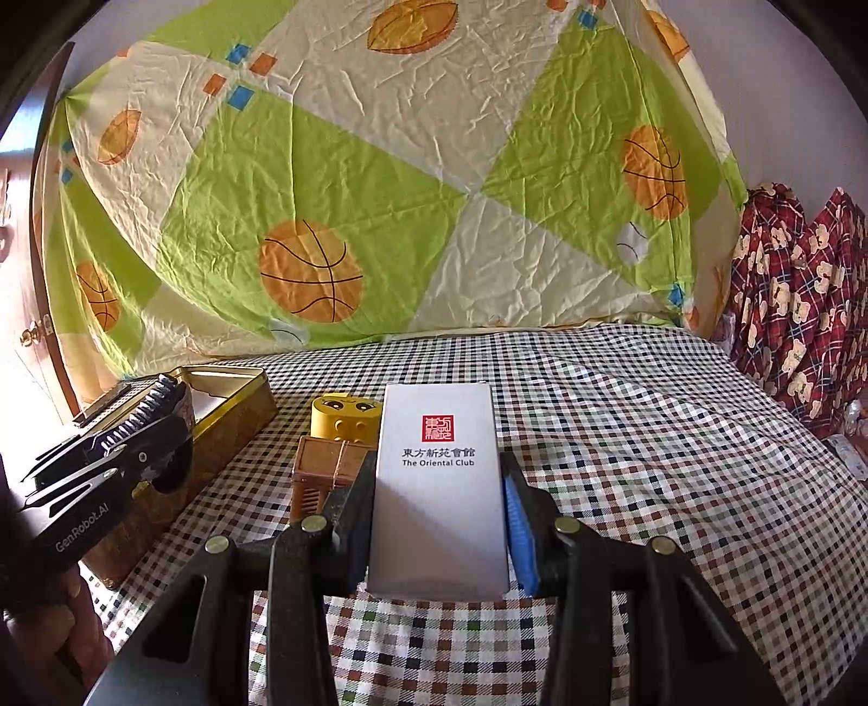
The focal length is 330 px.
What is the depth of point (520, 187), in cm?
39.0
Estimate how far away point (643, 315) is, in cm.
45.9
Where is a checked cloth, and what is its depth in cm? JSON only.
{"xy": [646, 435], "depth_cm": 24.8}
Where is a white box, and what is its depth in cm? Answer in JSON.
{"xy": [438, 533], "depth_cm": 9.0}
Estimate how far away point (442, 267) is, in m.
0.44
